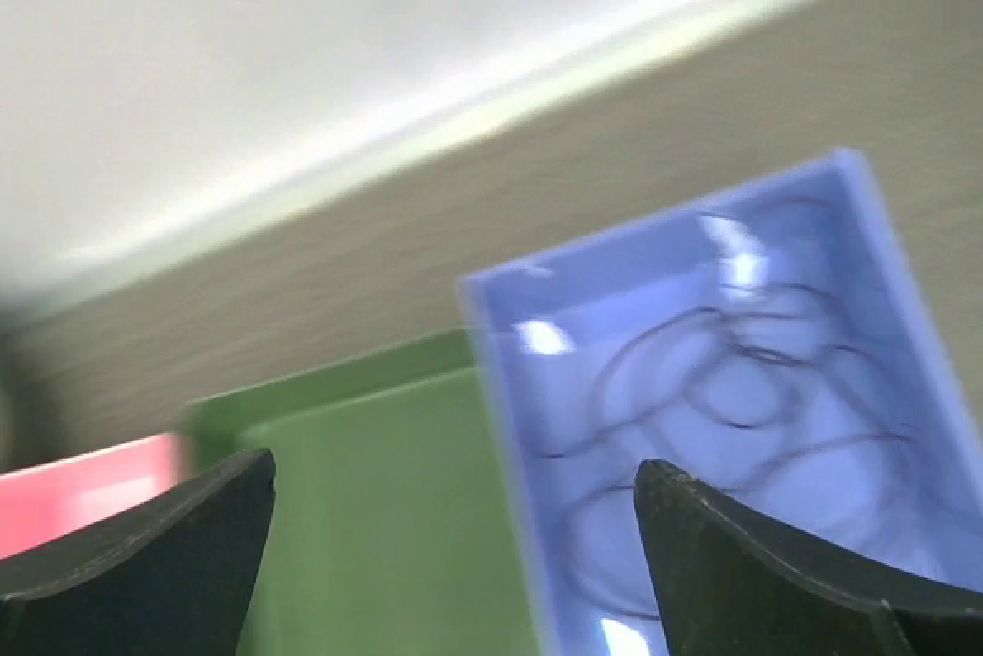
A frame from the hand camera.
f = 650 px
**Question:** How far off is the blue tray at pixel (x=737, y=334) from the hand's fingertips?
1) 22.4 cm
2) 47.9 cm
3) 10.5 cm
**Answer:** 1

**Question:** In the left-right direction, how far is the pink box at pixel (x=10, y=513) from the fingers?
1) left by 27.9 cm
2) right by 27.9 cm
**Answer:** 1

**Question:** What advance is still needed to bring the fingertips level with the green tray at pixel (x=389, y=651), in cm?
**Answer:** 3.5 cm

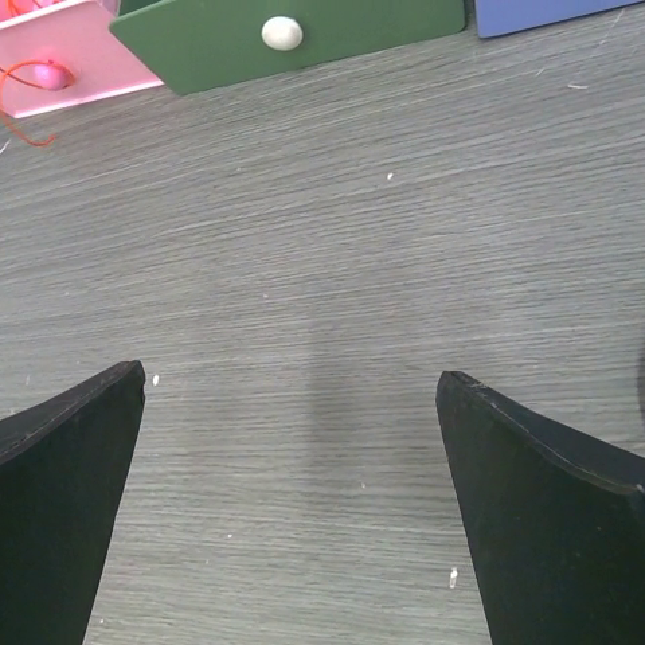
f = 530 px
**Question:** How far off is the pink box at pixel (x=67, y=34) from the hand's fingertips?
1) 27.8 cm
2) 15.1 cm
**Answer:** 1

**Question:** In the left-right direction, how far is the white knob from the fingers, in cm?
**Answer:** left by 0.6 cm

**Question:** What advance is still needed to bring the fingertips level with the white knob?
1) 43.0 cm
2) 20.6 cm
**Answer:** 2

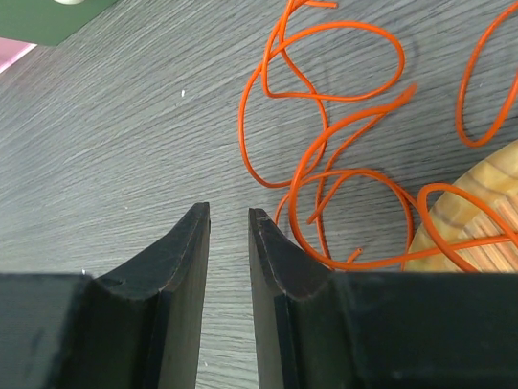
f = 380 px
**Question:** How far off is the woven plate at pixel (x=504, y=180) from the hand's fingertips?
1) 9.2 cm
2) 13.5 cm
3) 6.2 cm
**Answer:** 1

